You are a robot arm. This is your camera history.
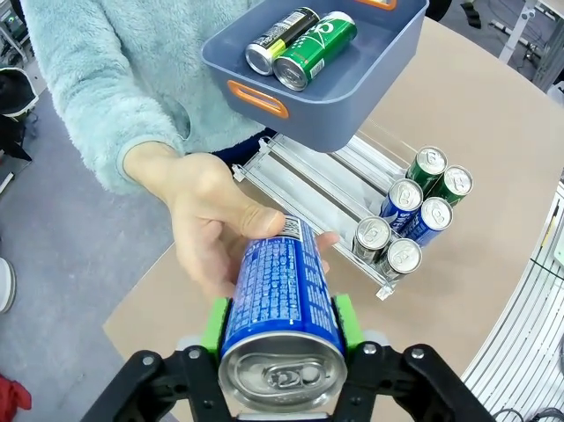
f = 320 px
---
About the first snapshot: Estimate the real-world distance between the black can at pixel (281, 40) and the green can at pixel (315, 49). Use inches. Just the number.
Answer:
1.9
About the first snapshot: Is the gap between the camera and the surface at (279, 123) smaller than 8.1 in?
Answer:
No.
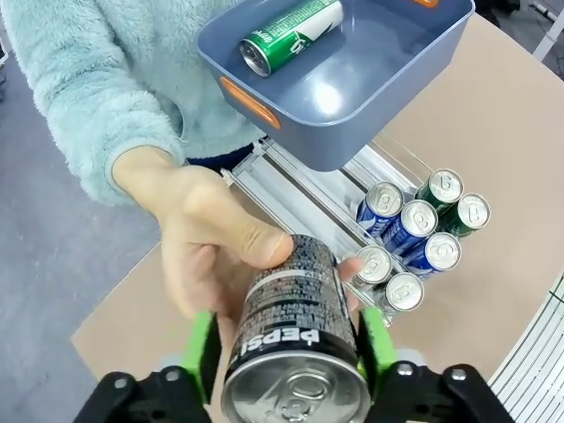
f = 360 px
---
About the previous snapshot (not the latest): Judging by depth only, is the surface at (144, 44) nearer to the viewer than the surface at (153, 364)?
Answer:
No.
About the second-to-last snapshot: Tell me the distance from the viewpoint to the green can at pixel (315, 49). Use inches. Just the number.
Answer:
13.8
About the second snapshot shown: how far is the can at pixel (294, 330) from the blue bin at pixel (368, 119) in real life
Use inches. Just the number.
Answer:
9.9
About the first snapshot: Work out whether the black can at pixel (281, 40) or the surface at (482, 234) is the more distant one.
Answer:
surface at (482, 234)
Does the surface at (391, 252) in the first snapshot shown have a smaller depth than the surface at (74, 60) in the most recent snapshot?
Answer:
No.
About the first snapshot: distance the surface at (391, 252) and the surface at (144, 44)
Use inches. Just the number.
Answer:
18.6
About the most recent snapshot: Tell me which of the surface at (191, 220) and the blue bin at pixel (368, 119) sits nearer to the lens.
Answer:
surface at (191, 220)
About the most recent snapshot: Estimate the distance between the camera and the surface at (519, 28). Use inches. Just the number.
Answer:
72.1
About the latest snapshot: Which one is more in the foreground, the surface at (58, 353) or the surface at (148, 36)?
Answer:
surface at (148, 36)
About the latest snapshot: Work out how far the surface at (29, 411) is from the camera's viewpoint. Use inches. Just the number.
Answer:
52.2
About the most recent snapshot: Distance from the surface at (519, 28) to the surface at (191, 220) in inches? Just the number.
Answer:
104.2
